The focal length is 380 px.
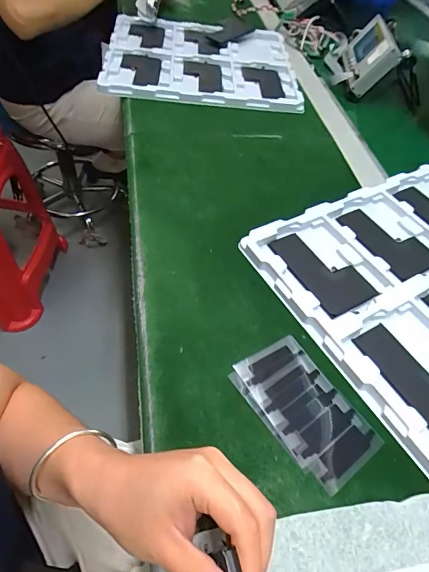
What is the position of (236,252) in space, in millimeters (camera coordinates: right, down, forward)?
(24, -35, 410)

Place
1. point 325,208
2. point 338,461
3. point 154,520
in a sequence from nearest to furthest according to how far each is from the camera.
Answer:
point 154,520, point 338,461, point 325,208

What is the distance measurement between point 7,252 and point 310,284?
83.7 centimetres

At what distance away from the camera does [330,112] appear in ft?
2.098

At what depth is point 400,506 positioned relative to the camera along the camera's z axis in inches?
11.01

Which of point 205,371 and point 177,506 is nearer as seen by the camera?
point 177,506

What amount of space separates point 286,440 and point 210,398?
67 millimetres

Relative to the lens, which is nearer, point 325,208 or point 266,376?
point 266,376

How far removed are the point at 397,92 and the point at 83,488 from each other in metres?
0.754

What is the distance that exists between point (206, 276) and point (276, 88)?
0.487 metres

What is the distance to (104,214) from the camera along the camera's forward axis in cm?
150.5

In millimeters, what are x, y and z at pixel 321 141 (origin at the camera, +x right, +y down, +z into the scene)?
(162, -219, 580)

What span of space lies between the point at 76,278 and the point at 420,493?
124.0cm

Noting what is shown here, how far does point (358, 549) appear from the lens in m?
0.261

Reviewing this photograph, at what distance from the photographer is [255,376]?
1.070 ft

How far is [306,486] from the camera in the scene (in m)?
0.280

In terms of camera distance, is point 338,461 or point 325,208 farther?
point 325,208

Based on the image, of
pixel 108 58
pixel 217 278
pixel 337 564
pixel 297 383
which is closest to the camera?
pixel 337 564

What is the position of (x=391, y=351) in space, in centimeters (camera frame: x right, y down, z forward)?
(16.4, 6.1, 35.4)

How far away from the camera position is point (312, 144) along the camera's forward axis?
0.574 m

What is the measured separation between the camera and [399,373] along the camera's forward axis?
1.119 ft

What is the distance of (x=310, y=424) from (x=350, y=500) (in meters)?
0.057

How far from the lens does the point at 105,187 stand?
1.440 m
